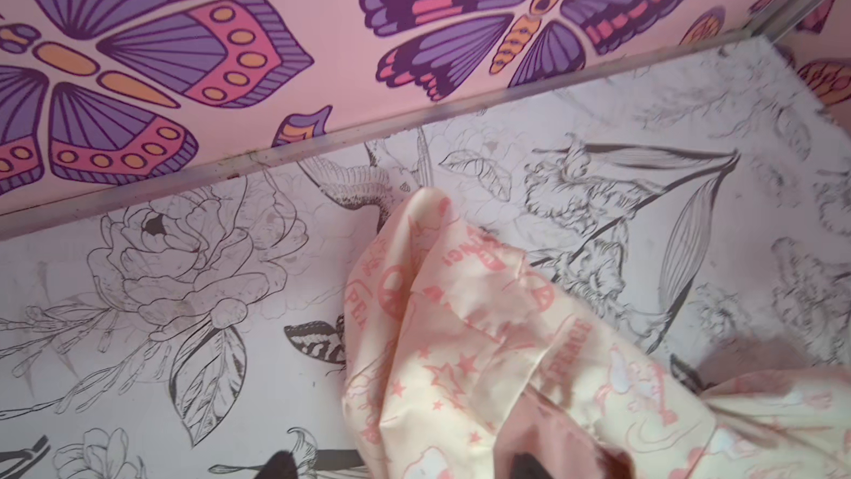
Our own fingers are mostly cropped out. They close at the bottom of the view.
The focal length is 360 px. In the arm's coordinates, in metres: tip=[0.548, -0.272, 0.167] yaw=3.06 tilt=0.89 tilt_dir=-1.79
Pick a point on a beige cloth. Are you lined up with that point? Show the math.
Beige cloth: at (772, 468)
Going straight down, the gripper lands at: (373, 453)
Gap right in the image: about 0.266 m
Gap up in the image: about -0.011 m
Image right, in the arm's axes = (cos(yaw), sin(yaw)) = (cos(3.06), sin(3.06)) = (-0.997, 0.082)
Image up, in the arm's axes = (-sin(yaw), cos(yaw)) = (-0.082, -0.997)
Move = gap right * image right + gap up * image up = 0.266 * (-0.997, 0.082) + (-0.011) * (-0.082, -0.997) = (-0.264, 0.033) m
Goal = tip + move = (0.548, -0.272) + (-0.264, 0.033) = (0.284, -0.239) m
Length of the move = sqrt((-0.264)^2 + 0.033^2) = 0.266 m
Lined up (within 0.02 m)? 0.266 >= 0.02, so no
